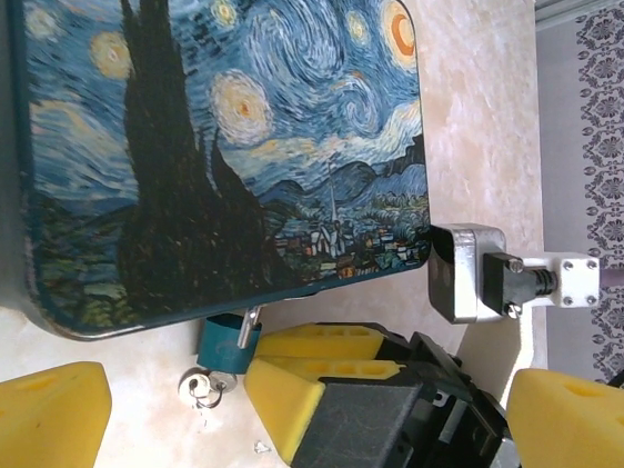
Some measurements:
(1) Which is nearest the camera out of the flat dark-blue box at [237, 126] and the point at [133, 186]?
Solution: the point at [133, 186]
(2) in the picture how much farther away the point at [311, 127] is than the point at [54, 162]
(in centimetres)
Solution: ~6 cm
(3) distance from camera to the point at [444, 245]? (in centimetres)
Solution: ~19 cm
